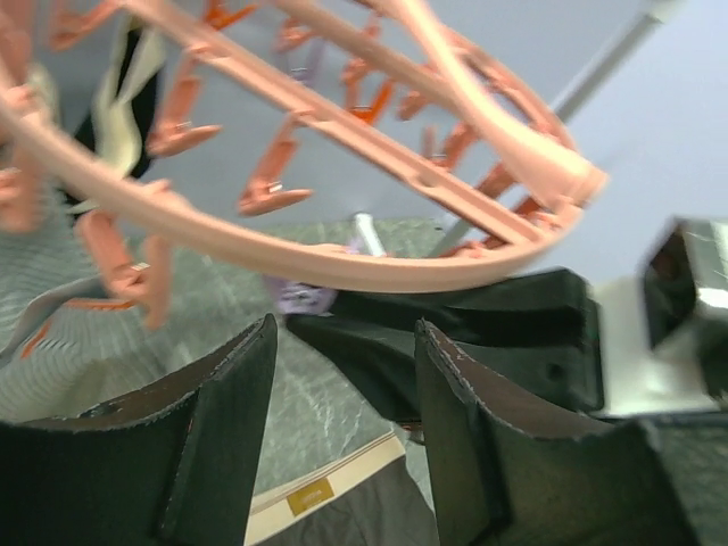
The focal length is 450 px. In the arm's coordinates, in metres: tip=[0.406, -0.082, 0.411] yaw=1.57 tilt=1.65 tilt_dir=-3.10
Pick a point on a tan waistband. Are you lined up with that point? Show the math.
Tan waistband: at (276, 509)
Going straight down, the gripper lands: below the picture
Error right in the picture ≈ 0.127 m
Error up in the picture ≈ 0.065 m
Picture right, in the arm's axes = (cos(yaw), sin(yaw)) = (cos(1.57), sin(1.57)) = (0.001, 1.000)
Picture up, in the arm's axes = (-sin(yaw), cos(yaw)) = (-1.000, 0.001)
Move = error right × picture right + error up × picture up = 0.127 × (0.001, 1.000) + 0.065 × (-1.000, 0.001) = (-0.065, 0.127) m
Goal = tip + move = (0.406, -0.082) + (-0.065, 0.127) = (0.341, 0.045) m
Length of the move = √((-0.065)² + 0.127²) = 0.143 m
Lined up (within 0.02 m)? 0.143 ≥ 0.02, so no
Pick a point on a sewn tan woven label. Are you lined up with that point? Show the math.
Sewn tan woven label: at (316, 491)
Going straight down, the gripper lands: below the picture
Error right in the picture ≈ 0.173 m
Error up in the picture ≈ 0.092 m
Picture right, in the arm's axes = (cos(yaw), sin(yaw)) = (cos(1.57), sin(1.57)) = (0.001, 1.000)
Picture up, in the arm's axes = (-sin(yaw), cos(yaw)) = (-1.000, 0.001)
Move = error right × picture right + error up × picture up = 0.173 × (0.001, 1.000) + 0.092 × (-1.000, 0.001) = (-0.092, 0.173) m
Goal = tip + move = (0.406, -0.082) + (-0.092, 0.173) = (0.314, 0.091) m
Length of the move = √((-0.092)² + 0.173²) = 0.196 m
Lined up (within 0.02 m)? 0.196 ≥ 0.02, so no
